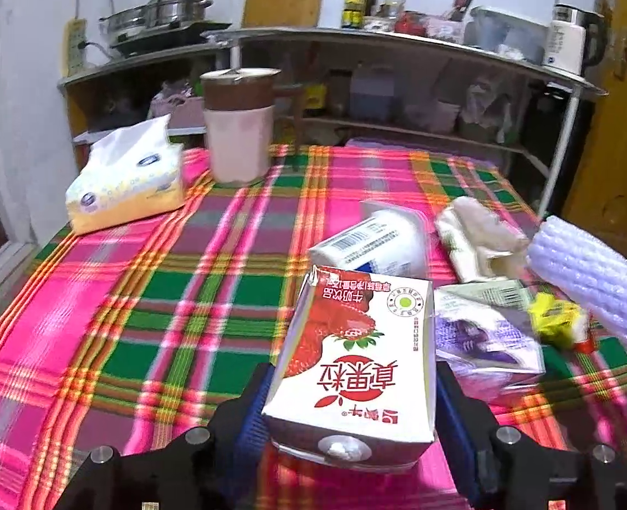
(1) I want to know how far pixel 344,474 is from the camera.
Solution: Somewhere near 13.8 cm.
(2) Is pixel 330,351 at less than 8.3 cm from the camera? Answer yes or no.
Solution: No
(3) How far is it from pixel 74,322 over to pixel 102,414?
Solution: Best guess: 9.3 cm.
(4) For this image, determine the depth of pixel 601,233.
Solution: Looks like 94.8 cm.
